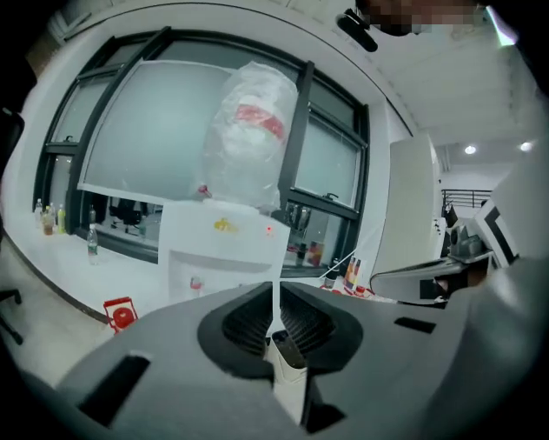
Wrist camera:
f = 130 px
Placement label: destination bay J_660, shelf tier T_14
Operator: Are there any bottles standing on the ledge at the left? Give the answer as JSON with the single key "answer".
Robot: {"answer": "yes"}
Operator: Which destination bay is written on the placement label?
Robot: The destination bay on the label is J_660.
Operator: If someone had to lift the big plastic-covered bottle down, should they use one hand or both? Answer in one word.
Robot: Both
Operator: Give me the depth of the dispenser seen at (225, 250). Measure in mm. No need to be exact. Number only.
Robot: 267
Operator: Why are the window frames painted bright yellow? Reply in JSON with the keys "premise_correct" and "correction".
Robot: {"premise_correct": false, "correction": "The window frames are dark, close to black, not bright yellow."}
